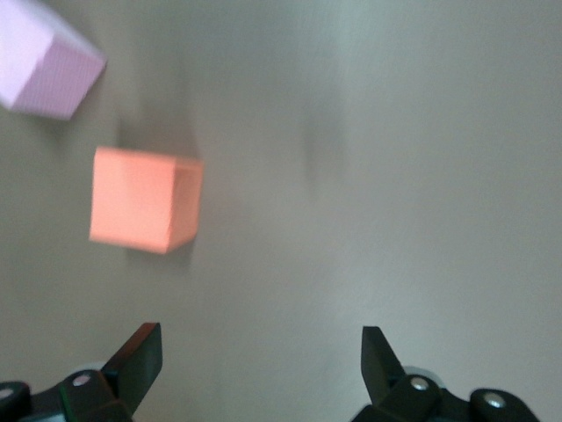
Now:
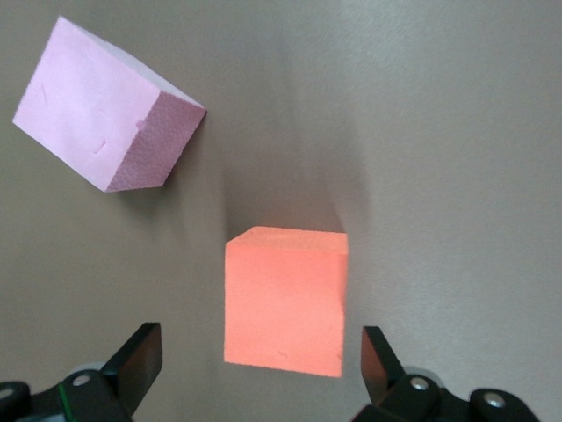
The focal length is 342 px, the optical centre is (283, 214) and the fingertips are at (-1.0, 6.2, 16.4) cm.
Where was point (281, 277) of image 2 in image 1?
[131, 178]
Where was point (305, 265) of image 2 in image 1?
[148, 170]
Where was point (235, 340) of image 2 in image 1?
[98, 222]
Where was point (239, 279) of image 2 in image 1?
[103, 178]
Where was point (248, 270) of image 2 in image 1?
[109, 172]
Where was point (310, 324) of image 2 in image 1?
[149, 212]
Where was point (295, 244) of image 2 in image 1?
[145, 157]
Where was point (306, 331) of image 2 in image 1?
[146, 216]
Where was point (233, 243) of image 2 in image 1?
[100, 153]
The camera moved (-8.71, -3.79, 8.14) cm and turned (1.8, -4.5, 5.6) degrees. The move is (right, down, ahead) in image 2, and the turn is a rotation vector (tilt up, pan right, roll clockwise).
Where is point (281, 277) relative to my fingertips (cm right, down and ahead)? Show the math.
Match in image 1: (131, 178)
Lens distortion: small
With the camera's turn undone = (131, 178) rotated by (-1.8, 4.5, -5.6) degrees = (160, 203)
Parallax in x = 160 − 281 = -121 px
Pixels from centre = 160 − 283 = -123 px
Depth = (focal length × move right − pixels from centre × move ahead) ÷ parallax = (342 × (-8.71) − (-123) × 8.14) ÷ (-121) = (-2978.82 − (-1001.22)) ÷ (-121) = -1977.6 ÷ (-121) = 16.3 cm
Right of the camera = (x − centre x) × depth ÷ focal length = (281 − 283) × 16.3 ÷ 342 = -0.1 cm
Down from the camera = (y − centre y) × depth ÷ focal length = (277 − 214) × 16.3 ÷ 342 = 3.0 cm
Offset = (right, down, depth) − fingertips = (-0.1, 3.0, 16.3) − (-1.0, 6.2, 16.4) = (0.9, -3.2, -0.1) cm
Would closing now pinch that exact spot? no
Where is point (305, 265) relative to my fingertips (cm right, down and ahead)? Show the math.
Match in image 1: (148, 170)
Lens distortion: small
With the camera's turn undone = (148, 170) rotated by (-1.8, 4.5, -5.6) degrees = (175, 194)
Parallax in x = 175 − 305 = -130 px
Pixels from centre = 175 − 283 = -108 px
Depth = (focal length × move right − pixels from centre × move ahead) ÷ parallax = (342 × (-8.71) − (-108) × 8.14) ÷ (-130) = (-2978.82 − (-879.12)) ÷ (-130) = -2099.7 ÷ (-130) = 16.2 cm
Right of the camera = (x − centre x) × depth ÷ focal length = (305 − 283) × 16.2 ÷ 342 = 1.0 cm
Down from the camera = (y − centre y) × depth ÷ focal length = (265 − 214) × 16.2 ÷ 342 = 2.4 cm
Offset = (right, down, depth) − fingertips = (1.0, 2.4, 16.2) − (-1.0, 6.2, 16.4) = (2.0, -3.8, -0.2) cm
Would closing now pinch that exact spot? no
